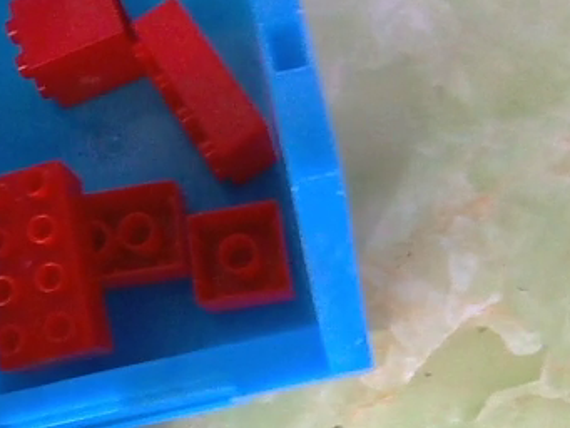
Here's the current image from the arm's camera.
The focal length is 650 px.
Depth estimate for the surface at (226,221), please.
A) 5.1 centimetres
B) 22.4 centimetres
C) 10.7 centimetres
B
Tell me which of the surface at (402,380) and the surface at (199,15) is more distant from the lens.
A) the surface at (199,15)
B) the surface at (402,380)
A
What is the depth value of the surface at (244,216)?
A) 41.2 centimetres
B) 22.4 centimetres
B
